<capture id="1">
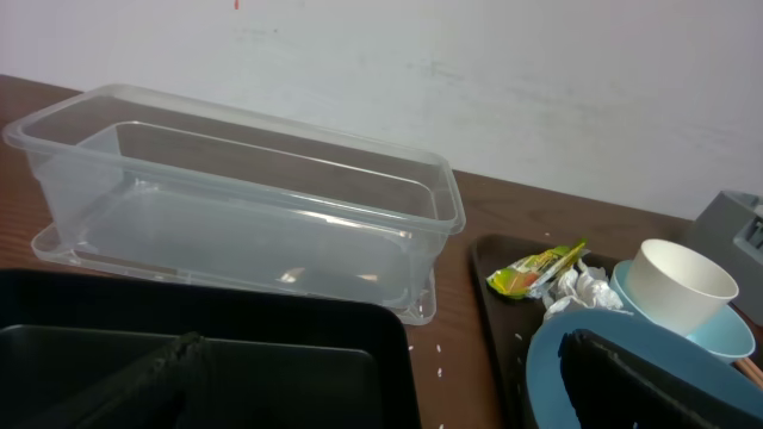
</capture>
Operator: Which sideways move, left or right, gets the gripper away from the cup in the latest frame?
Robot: left
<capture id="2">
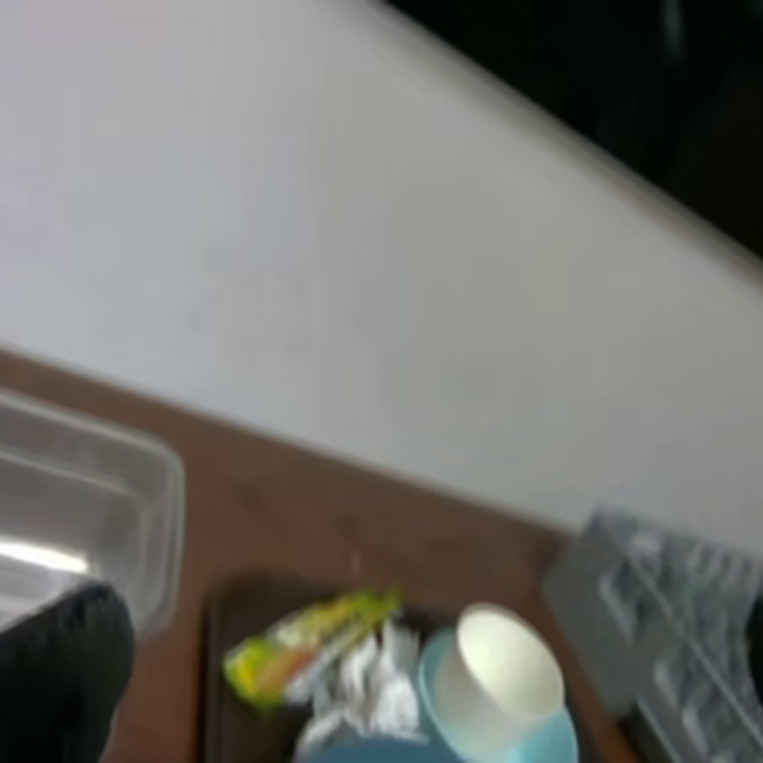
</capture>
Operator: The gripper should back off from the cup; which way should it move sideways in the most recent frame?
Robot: left
